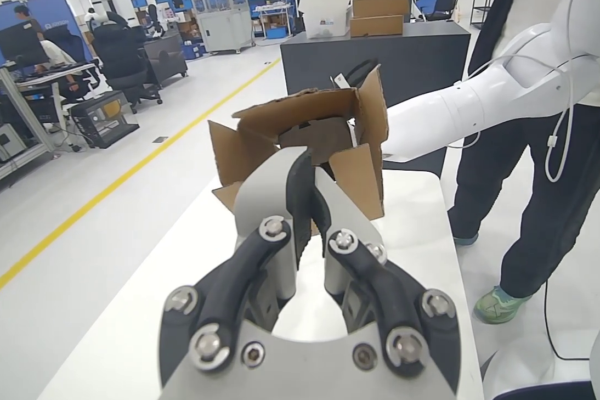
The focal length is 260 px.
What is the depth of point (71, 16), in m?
4.335
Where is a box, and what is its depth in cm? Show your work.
Position in the image: (377, 24)
Opposite edges: (349, 27), (403, 24)
Apparent size = sqrt((403 - 349)**2 + (27 - 24)**2) = 54 px
Real size ~ 20.9 cm
Depth = focal length * real size / apparent size = 260 * 20.9 / 54 = 100.6 cm
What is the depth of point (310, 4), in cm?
107.5
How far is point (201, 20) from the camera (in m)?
5.412
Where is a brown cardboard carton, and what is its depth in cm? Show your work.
Position in the image: (394, 3)
Opposite edges: (352, 5), (409, 5)
Apparent size = 409 - 352 = 57 px
Real size ~ 21.8 cm
Depth = focal length * real size / apparent size = 260 * 21.8 / 57 = 99.4 cm
